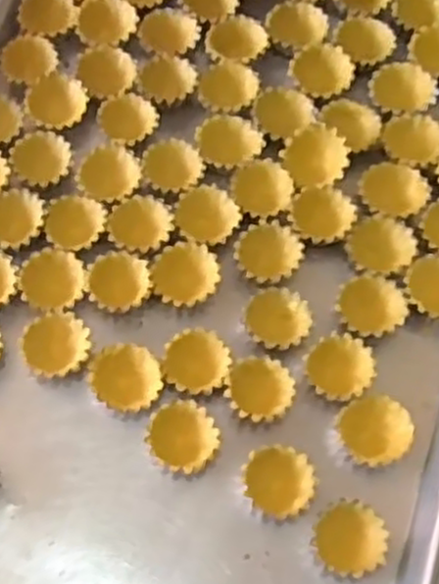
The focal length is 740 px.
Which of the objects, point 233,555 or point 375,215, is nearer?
point 233,555

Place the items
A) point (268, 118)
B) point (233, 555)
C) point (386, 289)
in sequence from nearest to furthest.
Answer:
1. point (233, 555)
2. point (386, 289)
3. point (268, 118)

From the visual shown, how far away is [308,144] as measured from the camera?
1.806 ft

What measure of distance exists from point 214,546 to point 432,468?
0.458 feet

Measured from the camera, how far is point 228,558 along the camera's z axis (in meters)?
0.433

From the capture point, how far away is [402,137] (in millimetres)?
573

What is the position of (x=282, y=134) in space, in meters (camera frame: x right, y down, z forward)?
(0.042, -0.107, 0.562)

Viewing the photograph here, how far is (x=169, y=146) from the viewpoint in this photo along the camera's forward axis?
21.80 inches

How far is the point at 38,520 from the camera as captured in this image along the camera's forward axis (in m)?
0.429

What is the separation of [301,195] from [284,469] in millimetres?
194

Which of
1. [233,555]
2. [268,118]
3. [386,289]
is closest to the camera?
[233,555]

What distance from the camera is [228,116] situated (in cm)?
56.9

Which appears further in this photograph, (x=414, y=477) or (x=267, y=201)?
(x=267, y=201)

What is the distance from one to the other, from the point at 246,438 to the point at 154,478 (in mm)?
67

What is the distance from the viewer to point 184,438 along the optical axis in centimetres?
45.3

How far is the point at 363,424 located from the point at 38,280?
0.230 metres

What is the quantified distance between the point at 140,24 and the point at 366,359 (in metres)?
0.311

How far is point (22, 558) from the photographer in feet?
1.364

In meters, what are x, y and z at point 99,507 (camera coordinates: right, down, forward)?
(-0.073, 0.131, 0.436)

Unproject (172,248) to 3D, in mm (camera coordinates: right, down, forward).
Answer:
(-32, -28, 511)

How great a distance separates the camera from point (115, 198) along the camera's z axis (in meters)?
0.528

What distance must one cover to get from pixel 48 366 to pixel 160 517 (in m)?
0.123
